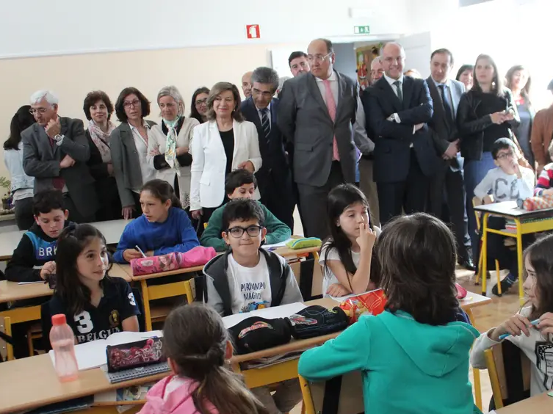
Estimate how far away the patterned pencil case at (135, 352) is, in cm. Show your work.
Edges: (106, 360), (162, 349)
True size ≈ 18.1 cm
Size in pixels = √((162 − 106)² + (360 − 349)²) = 57 px
Focal length ≈ 720 px
Distance = focal length × true size / size in pixels = 720 × 18.1 / 57 = 228.6 cm
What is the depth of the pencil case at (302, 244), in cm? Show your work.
Edges: (285, 245), (321, 240)
True size ≈ 20.0 cm
Size in pixels = √((321 − 285)² + (245 − 240)²) = 36 px
Distance = focal length × true size / size in pixels = 720 × 20.0 / 36 = 400.0 cm
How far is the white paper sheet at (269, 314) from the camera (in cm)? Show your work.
Edges: (223, 323), (306, 306)
True size ≈ 32.6 cm
Size in pixels = √((306 − 223)² + (323 − 306)²) = 85 px
Distance = focal length × true size / size in pixels = 720 × 32.6 / 85 = 276.1 cm
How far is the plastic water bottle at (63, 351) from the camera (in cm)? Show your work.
Edges: (57, 314), (69, 381)
True size ≈ 22.5 cm
Size in pixels = √((69 − 57)² + (381 − 314)²) = 68 px
Distance = focal length × true size / size in pixels = 720 × 22.5 / 68 = 238.2 cm
